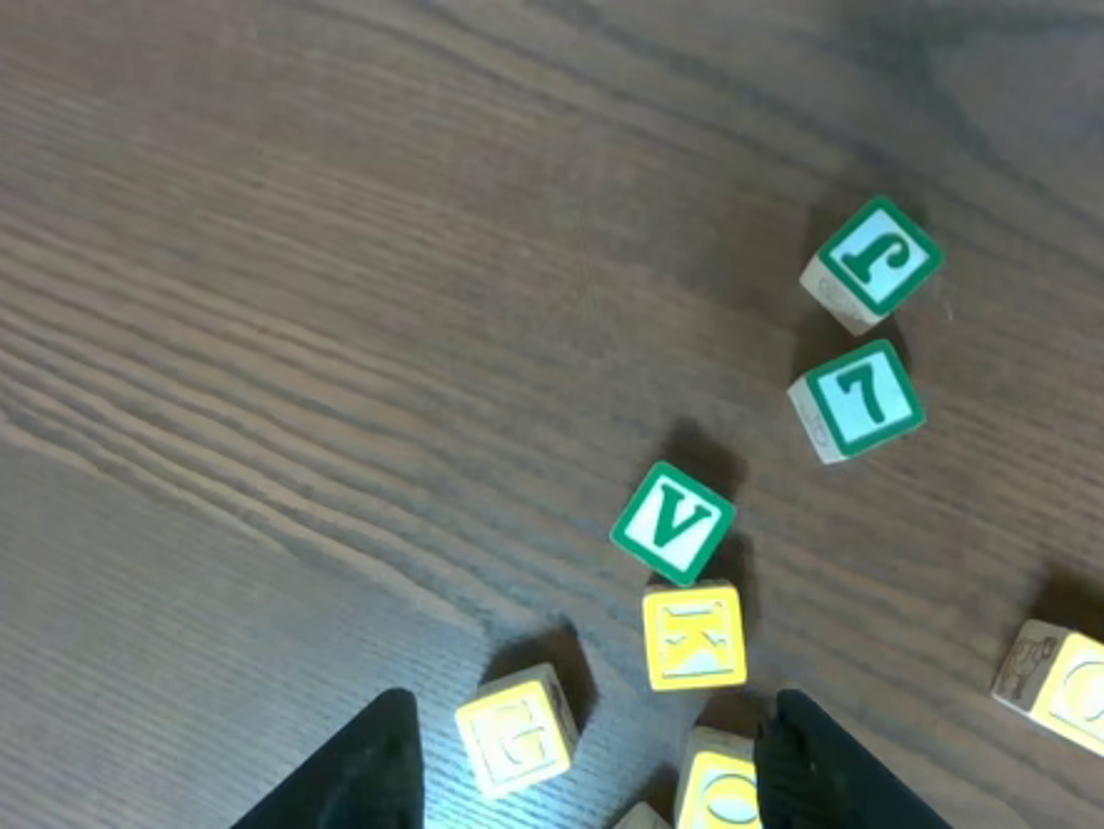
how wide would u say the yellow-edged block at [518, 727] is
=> 3.3 cm.
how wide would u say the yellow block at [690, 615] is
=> 3.0 cm.
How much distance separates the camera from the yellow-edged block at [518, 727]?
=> 25.7 cm.
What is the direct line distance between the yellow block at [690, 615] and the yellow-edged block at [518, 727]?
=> 6.5 cm.
